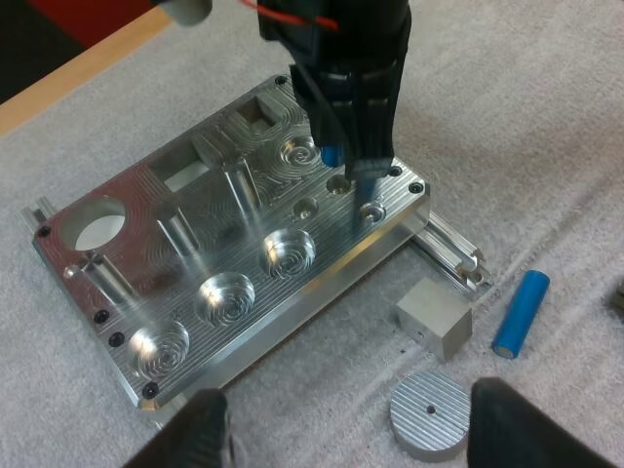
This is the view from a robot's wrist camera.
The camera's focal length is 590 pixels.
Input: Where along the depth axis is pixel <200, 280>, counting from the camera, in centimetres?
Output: 40.4 cm
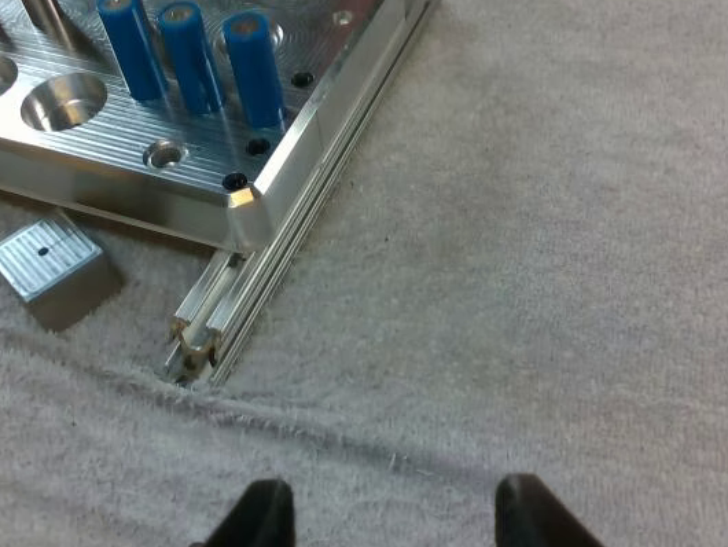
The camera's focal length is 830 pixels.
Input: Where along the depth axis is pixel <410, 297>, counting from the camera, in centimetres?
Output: 37.8 cm
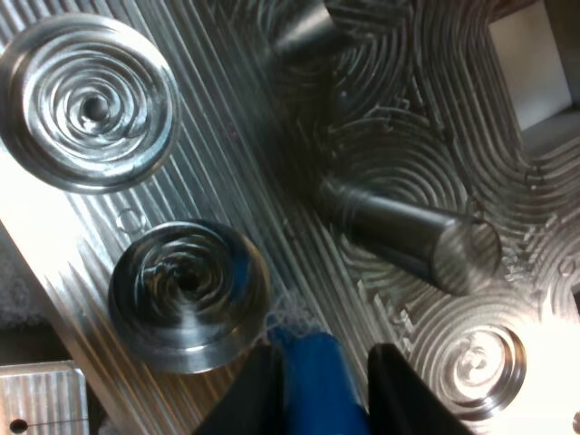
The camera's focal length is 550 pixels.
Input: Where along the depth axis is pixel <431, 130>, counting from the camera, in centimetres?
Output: 15.2 cm
